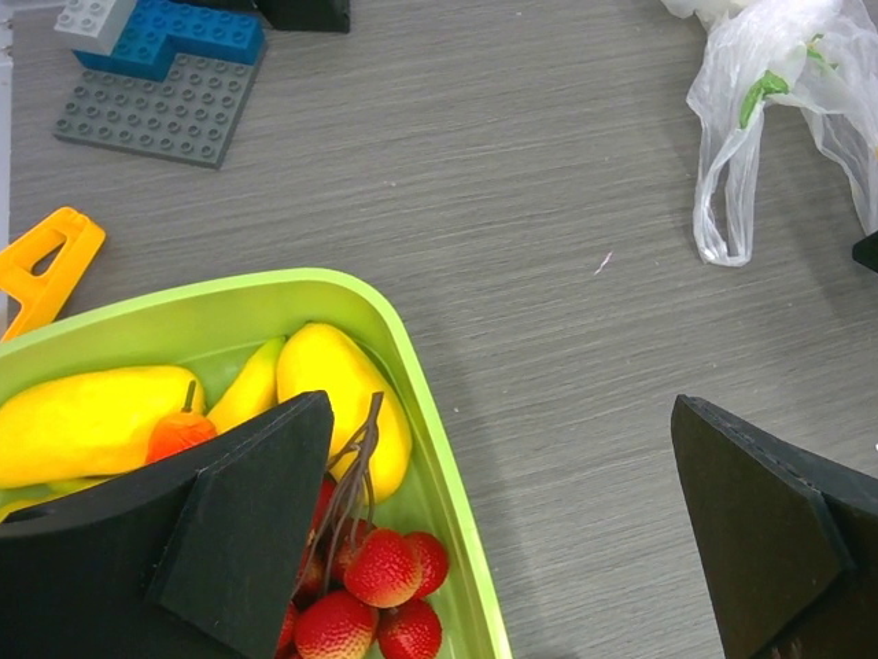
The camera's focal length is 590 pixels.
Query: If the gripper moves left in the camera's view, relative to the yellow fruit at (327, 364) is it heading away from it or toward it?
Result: toward it
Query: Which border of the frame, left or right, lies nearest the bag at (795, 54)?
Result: right
